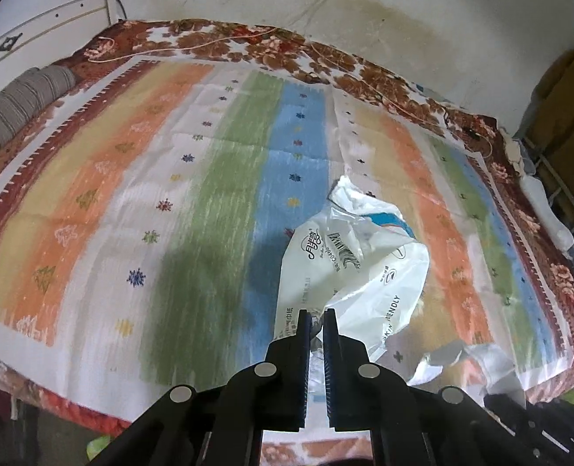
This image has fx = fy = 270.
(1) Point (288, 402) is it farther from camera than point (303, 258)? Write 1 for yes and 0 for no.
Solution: 0
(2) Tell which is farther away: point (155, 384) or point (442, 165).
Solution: point (442, 165)
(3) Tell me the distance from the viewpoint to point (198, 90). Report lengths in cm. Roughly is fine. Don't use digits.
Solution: fifty-seven centimetres
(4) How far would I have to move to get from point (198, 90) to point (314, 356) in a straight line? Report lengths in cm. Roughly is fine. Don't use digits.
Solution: sixty-five centimetres
